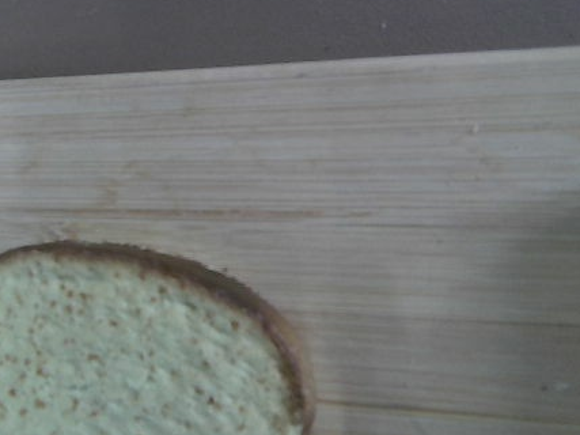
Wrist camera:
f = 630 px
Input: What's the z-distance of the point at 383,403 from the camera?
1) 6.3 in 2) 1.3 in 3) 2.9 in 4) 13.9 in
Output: 1
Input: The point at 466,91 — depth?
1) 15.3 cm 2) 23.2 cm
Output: 1
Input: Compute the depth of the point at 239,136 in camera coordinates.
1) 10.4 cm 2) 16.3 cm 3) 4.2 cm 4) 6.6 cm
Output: 2
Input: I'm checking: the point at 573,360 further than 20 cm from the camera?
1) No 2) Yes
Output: 1
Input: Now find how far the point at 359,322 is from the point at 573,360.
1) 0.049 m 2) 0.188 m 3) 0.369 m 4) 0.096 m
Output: 1
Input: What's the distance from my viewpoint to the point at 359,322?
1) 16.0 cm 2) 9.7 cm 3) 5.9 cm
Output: 1
